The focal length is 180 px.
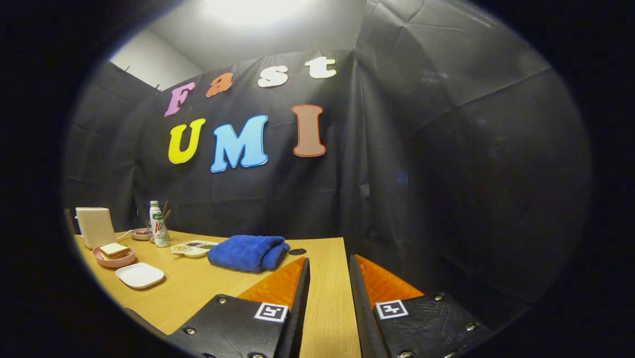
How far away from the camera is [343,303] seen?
211 mm

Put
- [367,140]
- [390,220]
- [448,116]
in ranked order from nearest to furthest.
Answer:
1. [448,116]
2. [390,220]
3. [367,140]

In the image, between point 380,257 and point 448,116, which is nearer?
point 448,116

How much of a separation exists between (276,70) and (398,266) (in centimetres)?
142.0

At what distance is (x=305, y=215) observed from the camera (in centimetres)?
81.2

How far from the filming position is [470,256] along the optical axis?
311 millimetres

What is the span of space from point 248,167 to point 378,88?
774mm

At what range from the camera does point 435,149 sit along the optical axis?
0.48m

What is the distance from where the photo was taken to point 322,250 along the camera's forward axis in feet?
1.60

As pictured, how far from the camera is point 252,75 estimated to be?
99.2 cm

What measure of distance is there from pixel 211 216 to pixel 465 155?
3.612ft

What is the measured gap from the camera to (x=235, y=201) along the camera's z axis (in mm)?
827

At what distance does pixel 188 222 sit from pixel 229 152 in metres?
0.53

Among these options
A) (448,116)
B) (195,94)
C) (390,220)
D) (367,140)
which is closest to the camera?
(448,116)

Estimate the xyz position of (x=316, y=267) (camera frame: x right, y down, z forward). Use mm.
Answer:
(-5, 230, 370)

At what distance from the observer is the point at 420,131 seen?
0.53 m

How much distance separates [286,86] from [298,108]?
0.742 feet

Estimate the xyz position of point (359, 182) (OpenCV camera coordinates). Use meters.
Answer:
(0.187, 0.019, 0.800)

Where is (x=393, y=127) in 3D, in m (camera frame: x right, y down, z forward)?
(0.304, -0.245, 0.668)

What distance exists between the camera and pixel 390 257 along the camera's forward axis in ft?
2.02

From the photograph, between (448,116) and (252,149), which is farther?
(252,149)

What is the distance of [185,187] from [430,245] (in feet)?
4.02
